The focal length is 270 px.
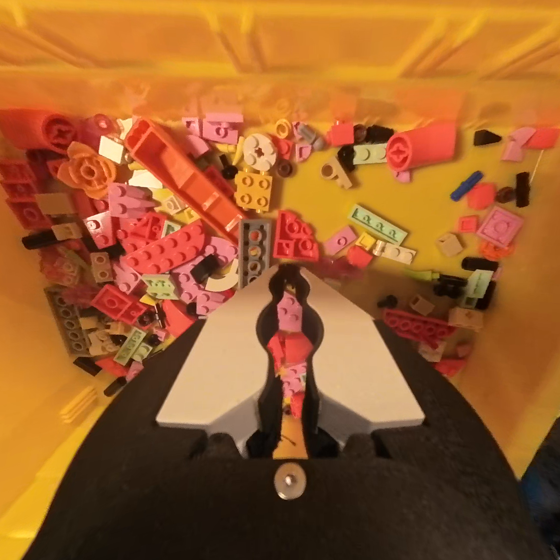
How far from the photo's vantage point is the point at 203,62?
80 mm

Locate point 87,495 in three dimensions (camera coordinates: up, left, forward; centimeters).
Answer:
(-4.1, 3.6, 5.1)

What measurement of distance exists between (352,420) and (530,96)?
0.393ft

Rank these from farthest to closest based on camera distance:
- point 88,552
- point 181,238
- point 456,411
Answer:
point 181,238, point 456,411, point 88,552

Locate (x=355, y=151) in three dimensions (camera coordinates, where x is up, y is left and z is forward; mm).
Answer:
(59, -36, 129)

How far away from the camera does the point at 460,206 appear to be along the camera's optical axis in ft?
0.45

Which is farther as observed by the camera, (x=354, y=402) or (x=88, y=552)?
(x=354, y=402)

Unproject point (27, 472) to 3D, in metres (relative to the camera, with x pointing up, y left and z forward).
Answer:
(-0.111, 0.143, 0.156)

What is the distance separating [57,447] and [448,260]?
0.27 m

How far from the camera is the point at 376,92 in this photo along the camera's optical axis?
9.3 cm

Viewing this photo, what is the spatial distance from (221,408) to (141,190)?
0.12 meters

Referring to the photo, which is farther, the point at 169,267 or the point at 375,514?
the point at 169,267

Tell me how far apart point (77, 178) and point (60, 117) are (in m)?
0.02

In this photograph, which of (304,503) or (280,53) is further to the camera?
(280,53)

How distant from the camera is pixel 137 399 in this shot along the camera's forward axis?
0.226ft

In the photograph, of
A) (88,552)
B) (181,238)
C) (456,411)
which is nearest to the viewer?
(88,552)

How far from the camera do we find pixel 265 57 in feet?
0.25

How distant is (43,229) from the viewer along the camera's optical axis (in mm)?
155

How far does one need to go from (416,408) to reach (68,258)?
7.20 inches

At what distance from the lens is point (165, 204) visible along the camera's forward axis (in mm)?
143

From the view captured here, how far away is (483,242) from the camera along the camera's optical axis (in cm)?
14.2

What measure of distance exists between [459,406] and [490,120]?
4.72 inches

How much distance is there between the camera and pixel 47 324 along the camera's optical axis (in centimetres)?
16.8
